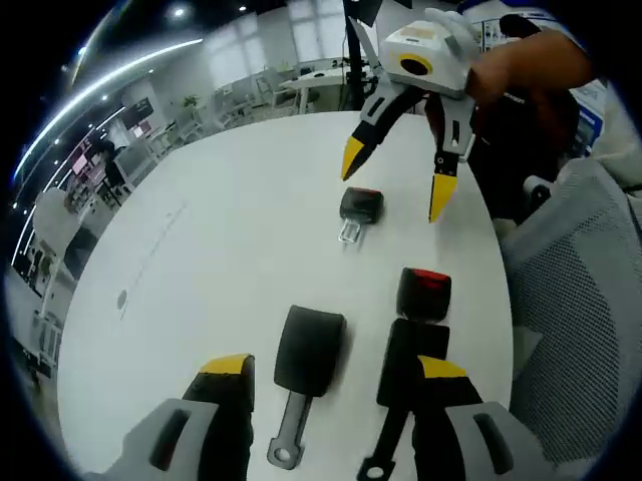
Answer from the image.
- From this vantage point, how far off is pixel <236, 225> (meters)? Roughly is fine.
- approx. 0.30 m
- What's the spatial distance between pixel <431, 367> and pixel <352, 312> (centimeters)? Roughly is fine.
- approx. 12 cm
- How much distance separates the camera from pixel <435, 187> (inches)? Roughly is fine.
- approx. 7 in
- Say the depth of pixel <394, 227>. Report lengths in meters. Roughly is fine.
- approx. 0.26 m
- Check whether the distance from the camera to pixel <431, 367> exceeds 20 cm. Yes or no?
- no
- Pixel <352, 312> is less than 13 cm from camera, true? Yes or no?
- no
